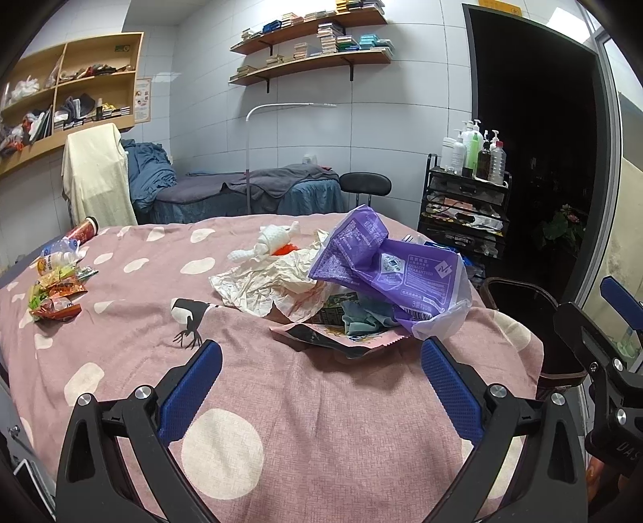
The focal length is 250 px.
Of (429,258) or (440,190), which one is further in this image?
(440,190)

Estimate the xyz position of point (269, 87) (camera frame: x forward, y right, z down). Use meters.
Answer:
(1.459, -0.397, -1.368)

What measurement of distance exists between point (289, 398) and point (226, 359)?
0.081 metres

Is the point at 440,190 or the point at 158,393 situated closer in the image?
the point at 158,393

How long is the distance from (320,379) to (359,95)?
156.8 centimetres

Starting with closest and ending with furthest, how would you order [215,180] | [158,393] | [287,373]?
[158,393] < [287,373] < [215,180]

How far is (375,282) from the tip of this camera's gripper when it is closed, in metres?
0.084

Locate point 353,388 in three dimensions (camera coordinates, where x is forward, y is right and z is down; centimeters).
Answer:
(17.2, 2.4, 9.1)

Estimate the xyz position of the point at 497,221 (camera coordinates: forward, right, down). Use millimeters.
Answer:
(694, 612, -171)

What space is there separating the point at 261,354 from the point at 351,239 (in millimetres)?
136

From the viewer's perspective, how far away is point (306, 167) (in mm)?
1294

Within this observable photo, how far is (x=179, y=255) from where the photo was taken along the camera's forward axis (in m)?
0.463

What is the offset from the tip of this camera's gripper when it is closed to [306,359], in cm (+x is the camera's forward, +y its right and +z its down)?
(7.5, -1.4, 4.3)

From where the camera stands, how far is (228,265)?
0.399 metres

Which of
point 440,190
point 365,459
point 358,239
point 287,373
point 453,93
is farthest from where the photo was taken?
point 453,93

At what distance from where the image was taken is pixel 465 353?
19.7 centimetres

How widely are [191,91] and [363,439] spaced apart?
117.49 inches

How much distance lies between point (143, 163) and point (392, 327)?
2.506 meters

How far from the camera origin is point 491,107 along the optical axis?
3.255ft

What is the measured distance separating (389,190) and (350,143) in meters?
0.409

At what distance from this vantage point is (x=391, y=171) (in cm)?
135.4

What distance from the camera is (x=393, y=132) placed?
4.071ft

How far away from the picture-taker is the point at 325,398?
0.164m

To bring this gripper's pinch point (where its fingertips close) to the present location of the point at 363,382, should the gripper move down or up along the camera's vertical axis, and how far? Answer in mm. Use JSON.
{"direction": "down", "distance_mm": 54}

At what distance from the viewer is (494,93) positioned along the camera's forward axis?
3.327ft

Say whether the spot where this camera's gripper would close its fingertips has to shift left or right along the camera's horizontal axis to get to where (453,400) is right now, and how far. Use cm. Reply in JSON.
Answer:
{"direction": "right", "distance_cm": 4.9}

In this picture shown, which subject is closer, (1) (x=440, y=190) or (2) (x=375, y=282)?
(2) (x=375, y=282)
